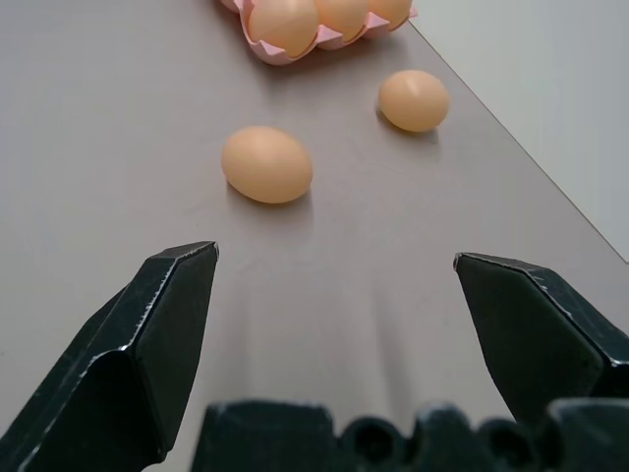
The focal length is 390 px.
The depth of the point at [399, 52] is 326 mm.
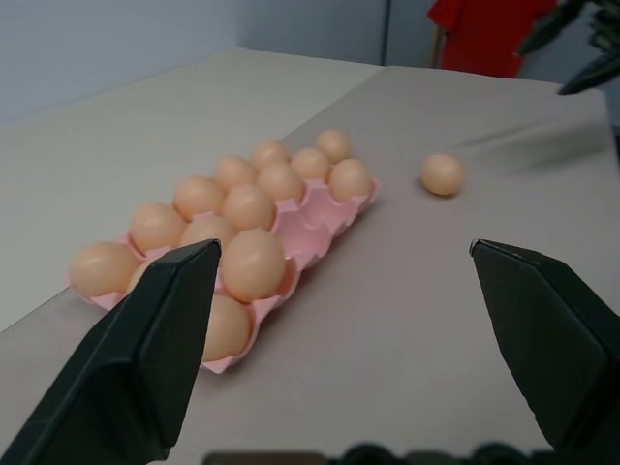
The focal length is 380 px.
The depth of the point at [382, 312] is 265 mm.
